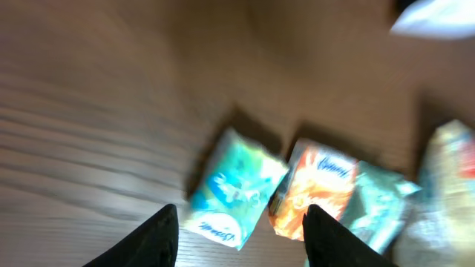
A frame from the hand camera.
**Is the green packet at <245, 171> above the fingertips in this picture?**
Yes.

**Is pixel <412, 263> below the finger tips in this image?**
Yes.

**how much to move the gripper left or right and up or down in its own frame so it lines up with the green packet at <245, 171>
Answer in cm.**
It's 0.5 centimeters right and 2.5 centimeters down in the gripper's frame.

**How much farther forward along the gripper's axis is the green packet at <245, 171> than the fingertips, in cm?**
Close to 6.8 centimeters.

